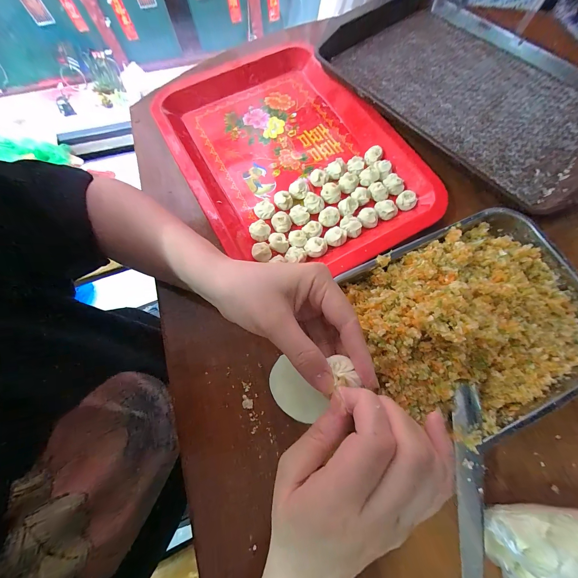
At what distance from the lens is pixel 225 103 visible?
0.40m

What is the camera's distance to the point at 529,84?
392mm

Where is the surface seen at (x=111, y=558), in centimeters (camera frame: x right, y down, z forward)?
(-14.9, 22.6, 21.5)

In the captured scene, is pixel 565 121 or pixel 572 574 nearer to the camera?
pixel 572 574

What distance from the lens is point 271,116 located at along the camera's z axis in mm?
387

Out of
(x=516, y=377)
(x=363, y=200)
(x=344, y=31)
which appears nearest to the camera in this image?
(x=516, y=377)

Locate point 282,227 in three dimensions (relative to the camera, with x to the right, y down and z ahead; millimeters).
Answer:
(-8, -75, 310)

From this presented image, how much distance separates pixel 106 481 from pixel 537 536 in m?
0.35

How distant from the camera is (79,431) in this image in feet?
0.70

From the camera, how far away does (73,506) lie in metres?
0.20

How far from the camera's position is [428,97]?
0.37 meters

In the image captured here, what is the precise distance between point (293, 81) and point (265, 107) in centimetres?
6.9

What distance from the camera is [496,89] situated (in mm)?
385

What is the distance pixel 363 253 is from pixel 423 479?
0.683ft

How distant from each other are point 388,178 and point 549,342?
0.802 ft

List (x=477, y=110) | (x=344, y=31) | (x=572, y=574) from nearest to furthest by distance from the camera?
(x=572, y=574)
(x=477, y=110)
(x=344, y=31)

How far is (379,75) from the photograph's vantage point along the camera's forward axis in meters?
0.38

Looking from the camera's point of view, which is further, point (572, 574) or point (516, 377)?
point (516, 377)

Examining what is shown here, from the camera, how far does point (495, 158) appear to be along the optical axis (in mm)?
335

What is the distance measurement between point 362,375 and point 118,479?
9.63 inches

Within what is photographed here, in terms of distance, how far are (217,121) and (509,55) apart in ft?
1.59

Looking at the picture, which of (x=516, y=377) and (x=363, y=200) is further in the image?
(x=363, y=200)

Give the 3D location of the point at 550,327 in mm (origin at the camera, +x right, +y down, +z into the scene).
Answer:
(259, 38, 253)
